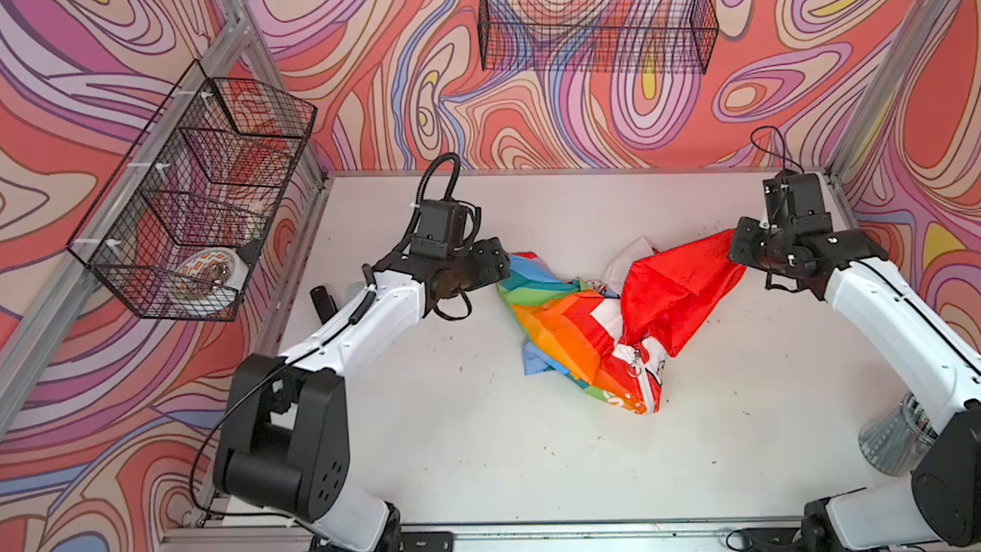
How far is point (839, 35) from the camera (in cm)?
101.6
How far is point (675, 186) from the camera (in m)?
1.203
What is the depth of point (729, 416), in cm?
88.8
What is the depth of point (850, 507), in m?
0.619
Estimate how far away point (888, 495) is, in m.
0.553
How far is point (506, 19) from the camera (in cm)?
100.0
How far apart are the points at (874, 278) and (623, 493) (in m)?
0.496
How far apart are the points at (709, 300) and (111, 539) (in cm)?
86.1
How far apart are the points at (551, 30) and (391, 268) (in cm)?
59.9
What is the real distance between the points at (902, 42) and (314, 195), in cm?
124.2
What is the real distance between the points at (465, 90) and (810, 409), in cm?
85.2
